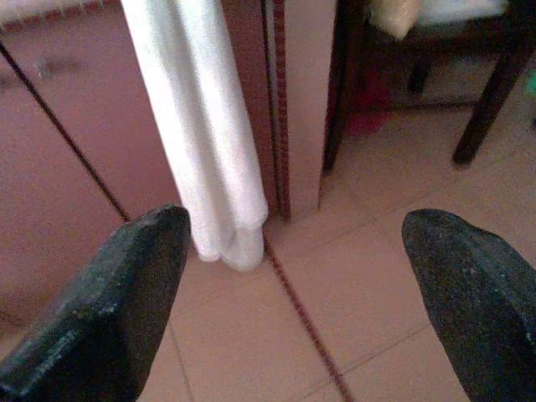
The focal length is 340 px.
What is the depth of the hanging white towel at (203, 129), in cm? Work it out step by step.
True span ~ 12.9 cm
Opposite edges: (161, 141), (247, 117)
Apparent span = sqrt((247 - 161)**2 + (141 - 117)**2) = 89 px
Distance = focal length * true span / apparent span = 340 * 12.9 / 89 = 49.3 cm
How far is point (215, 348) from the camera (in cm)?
75.8
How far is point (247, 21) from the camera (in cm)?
48.5
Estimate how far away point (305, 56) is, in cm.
55.8
